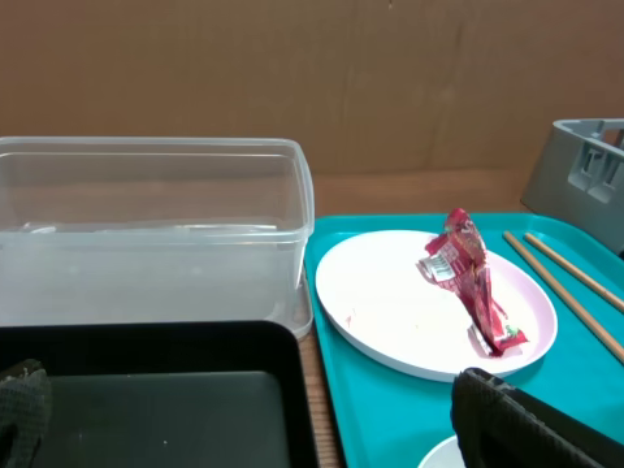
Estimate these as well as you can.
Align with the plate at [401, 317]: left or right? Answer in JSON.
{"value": "right"}
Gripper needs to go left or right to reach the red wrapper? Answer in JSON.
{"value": "right"}
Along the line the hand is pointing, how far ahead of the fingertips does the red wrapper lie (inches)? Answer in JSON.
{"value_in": 9.9}
